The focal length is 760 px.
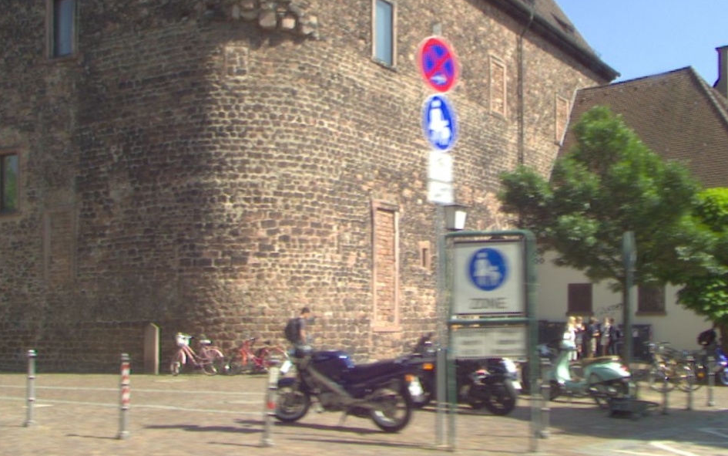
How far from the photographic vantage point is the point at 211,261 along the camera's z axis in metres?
21.5

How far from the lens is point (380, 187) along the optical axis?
81.4 ft

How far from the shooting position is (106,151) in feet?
77.6

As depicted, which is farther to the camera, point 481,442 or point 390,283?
point 390,283

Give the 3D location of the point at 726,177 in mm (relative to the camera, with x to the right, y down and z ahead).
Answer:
(13973, -1834, 29397)

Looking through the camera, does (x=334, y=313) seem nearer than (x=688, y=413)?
No

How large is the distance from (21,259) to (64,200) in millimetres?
2602

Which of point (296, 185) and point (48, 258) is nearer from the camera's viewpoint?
point (296, 185)

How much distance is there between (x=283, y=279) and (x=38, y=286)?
28.5 ft

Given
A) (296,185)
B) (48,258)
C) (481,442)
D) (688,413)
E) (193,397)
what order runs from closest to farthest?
(481,442)
(688,413)
(193,397)
(296,185)
(48,258)

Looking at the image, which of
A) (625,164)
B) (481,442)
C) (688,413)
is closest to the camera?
(481,442)

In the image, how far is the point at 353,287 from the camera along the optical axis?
2328cm

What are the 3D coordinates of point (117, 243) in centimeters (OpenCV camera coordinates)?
(-749, 46, 2310)

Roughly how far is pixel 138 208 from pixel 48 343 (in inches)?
212

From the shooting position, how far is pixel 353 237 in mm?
23516

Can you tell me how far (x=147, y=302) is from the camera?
73.2 ft

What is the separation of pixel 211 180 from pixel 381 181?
582cm

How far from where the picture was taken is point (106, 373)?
2250 centimetres

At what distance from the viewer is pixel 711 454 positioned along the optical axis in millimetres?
7924

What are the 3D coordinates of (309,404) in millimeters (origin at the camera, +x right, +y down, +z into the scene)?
(-710, 2197, 9630)

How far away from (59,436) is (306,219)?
14251 millimetres

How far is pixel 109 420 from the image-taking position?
31.9 feet

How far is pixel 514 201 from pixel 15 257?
17.5m
